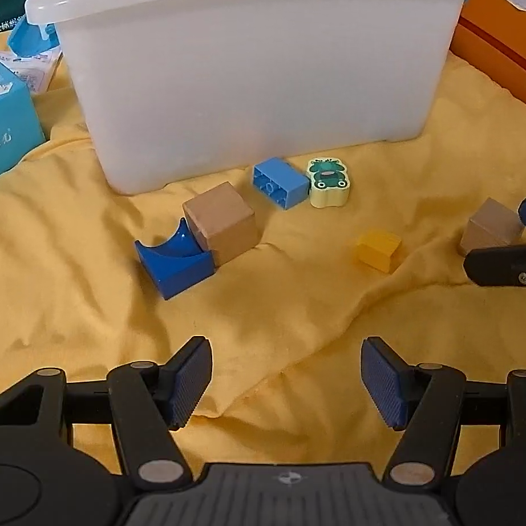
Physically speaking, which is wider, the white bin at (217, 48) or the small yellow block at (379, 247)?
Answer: The white bin.
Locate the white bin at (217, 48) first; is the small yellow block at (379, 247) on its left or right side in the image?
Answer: Right.
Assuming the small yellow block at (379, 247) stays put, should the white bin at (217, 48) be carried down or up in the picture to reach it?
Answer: Down.
